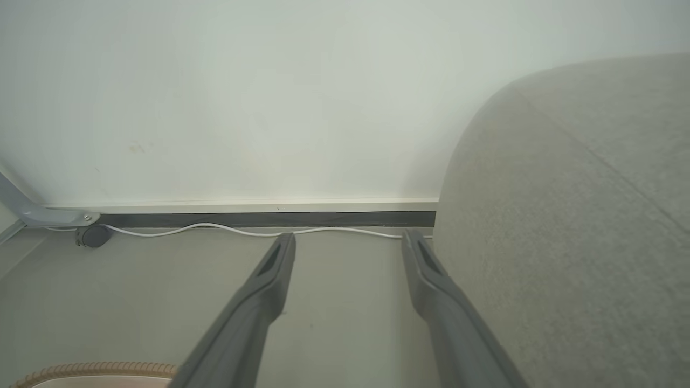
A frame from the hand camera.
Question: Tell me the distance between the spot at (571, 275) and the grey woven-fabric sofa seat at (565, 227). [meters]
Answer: 0.025 metres.

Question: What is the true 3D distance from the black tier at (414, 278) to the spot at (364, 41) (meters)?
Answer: Can't see any black tier.

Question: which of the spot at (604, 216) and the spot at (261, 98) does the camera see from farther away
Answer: The spot at (261, 98).

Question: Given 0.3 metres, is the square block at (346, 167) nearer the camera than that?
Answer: Not in this picture.

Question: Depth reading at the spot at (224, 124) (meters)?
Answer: 0.463 metres.

